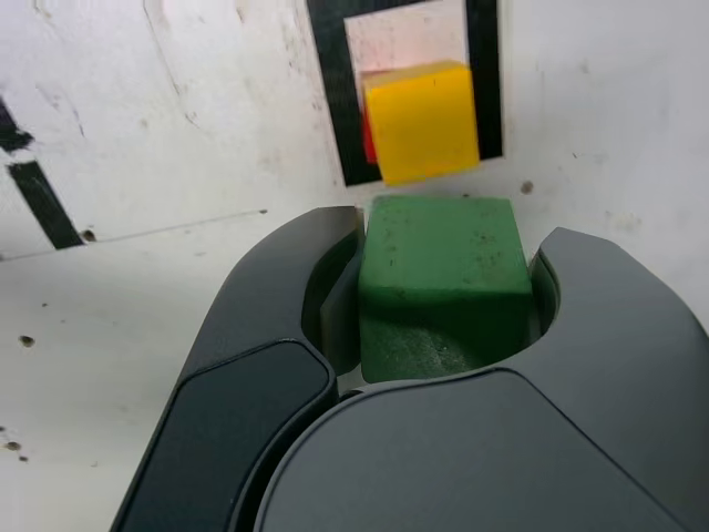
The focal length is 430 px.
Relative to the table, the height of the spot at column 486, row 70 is 0.0 cm.
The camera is 25.7 cm above the table.
